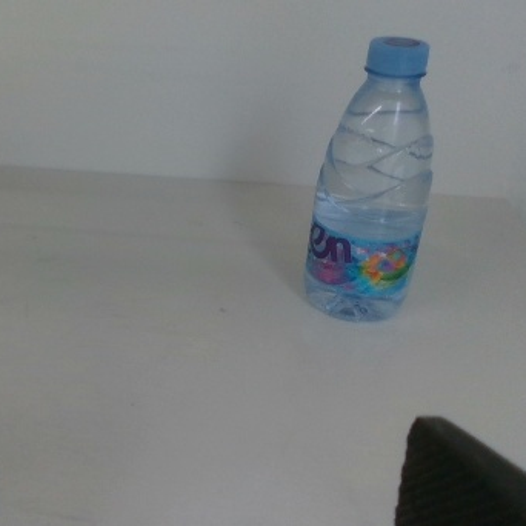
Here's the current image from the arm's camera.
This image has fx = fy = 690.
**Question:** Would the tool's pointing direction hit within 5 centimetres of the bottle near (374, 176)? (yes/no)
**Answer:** no

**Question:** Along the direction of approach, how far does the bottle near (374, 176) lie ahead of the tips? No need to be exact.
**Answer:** 28 centimetres

